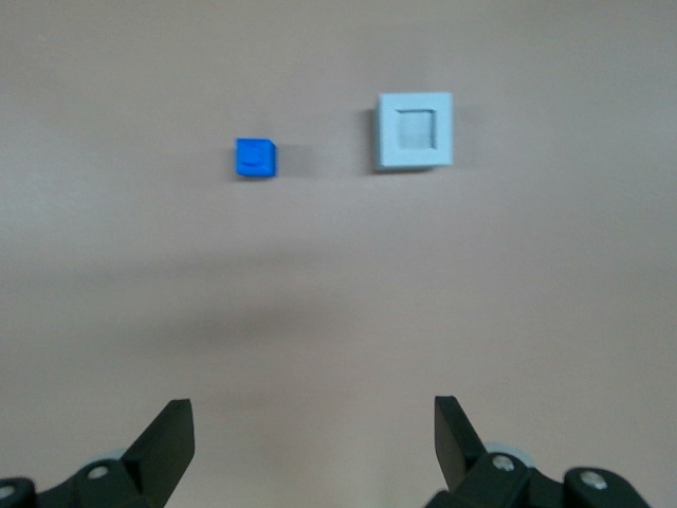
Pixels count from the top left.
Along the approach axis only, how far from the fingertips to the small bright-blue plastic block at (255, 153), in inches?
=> 15.0 inches
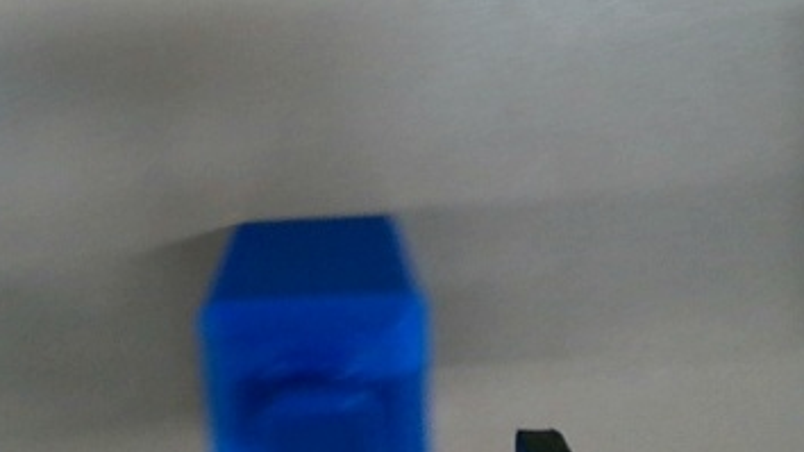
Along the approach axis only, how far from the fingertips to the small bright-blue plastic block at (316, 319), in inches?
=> 1.0 inches
